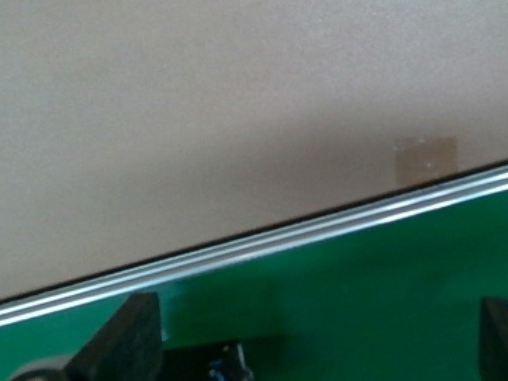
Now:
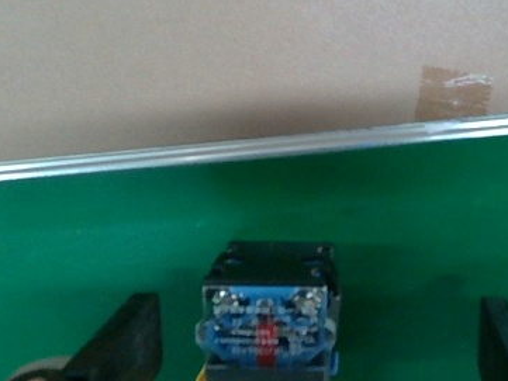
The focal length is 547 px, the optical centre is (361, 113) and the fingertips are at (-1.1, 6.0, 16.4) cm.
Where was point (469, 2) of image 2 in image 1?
[423, 77]
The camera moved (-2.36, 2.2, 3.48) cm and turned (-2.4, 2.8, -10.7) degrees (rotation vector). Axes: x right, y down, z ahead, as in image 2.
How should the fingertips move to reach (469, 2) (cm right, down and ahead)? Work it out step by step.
In image 1: (423, 77)
Lens distortion: small
Without the rotation = (423, 77) rotated by (2.4, -2.8, 10.7) degrees = (404, 64)
Disparity in x = 404 − 469 = -65 px
Pixels from centre = 404 − 361 = 43 px
Depth = (focal length × move right − pixels from centre × move ahead) / disparity = (547 × (-2.36) − 43 × 3.48) / (-65) = (-1290.92 − 149.64) / (-65) = -1440.56 / (-65) = 22.2 cm
Right of the camera = (x − centre x) × depth / focal length = (469 − 361) × 22.2 / 547 = 4.4 cm
Down from the camera = (y − centre y) × depth / focal length = (2 − 113) × 22.2 / 547 = -4.5 cm
Offset = (right, down, depth) − fingertips = (4.4, -4.5, 22.2) − (-1.1, 6.0, 16.4) = (5.5, -10.5, 5.8) cm
Between the fingers? no
